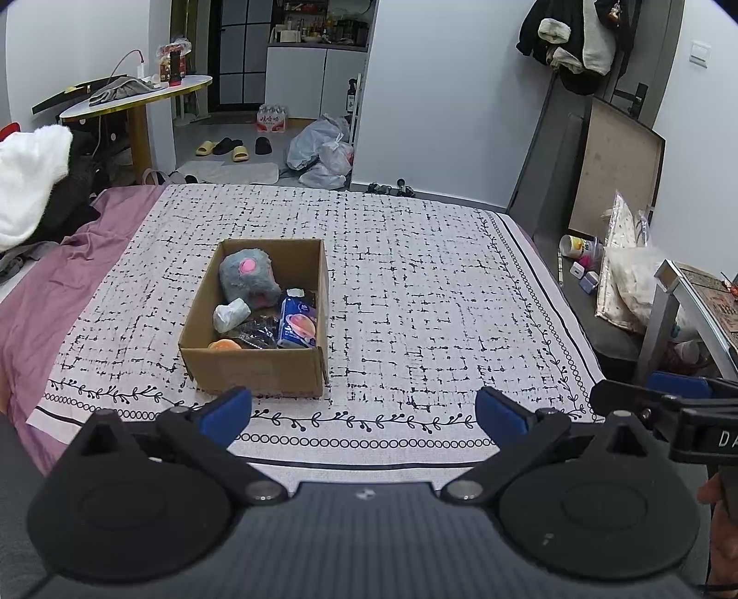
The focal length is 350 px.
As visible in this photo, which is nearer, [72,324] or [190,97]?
[72,324]

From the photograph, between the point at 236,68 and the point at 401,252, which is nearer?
the point at 401,252

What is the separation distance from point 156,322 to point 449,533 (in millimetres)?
493

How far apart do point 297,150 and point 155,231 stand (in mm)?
1335

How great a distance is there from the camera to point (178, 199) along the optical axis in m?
0.712

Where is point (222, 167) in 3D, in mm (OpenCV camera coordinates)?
(-850, -843, 1816)

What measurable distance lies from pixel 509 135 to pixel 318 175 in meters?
1.024

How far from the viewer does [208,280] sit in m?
0.401

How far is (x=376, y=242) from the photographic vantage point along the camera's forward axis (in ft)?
2.187

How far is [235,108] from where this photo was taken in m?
2.786

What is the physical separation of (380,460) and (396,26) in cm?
161.5

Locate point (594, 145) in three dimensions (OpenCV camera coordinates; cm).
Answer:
(62.8, -44.3, 70.3)

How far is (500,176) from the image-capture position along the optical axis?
1663mm

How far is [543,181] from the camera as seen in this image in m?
1.409

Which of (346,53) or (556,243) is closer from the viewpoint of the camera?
(556,243)

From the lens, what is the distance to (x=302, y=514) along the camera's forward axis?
0.160 ft

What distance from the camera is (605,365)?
0.570 meters

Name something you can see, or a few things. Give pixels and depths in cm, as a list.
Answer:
- blue packet (297,322): 41.7 cm
- round table (135,101): 63.6 cm
- open cardboard box (258,368): 33.8 cm
- patterned bedspread (438,299): 57.0 cm
- dark wrapper (258,329): 40.4 cm
